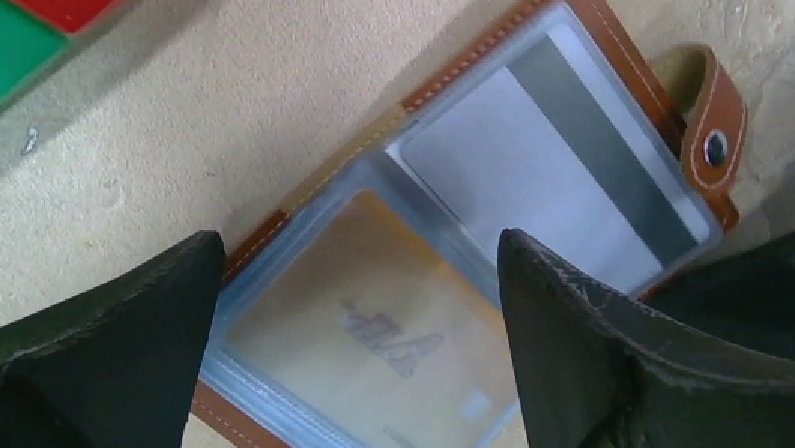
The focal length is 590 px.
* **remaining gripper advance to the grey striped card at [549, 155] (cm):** 2.5
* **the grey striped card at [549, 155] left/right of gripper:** right
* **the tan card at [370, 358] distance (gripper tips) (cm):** 4.0
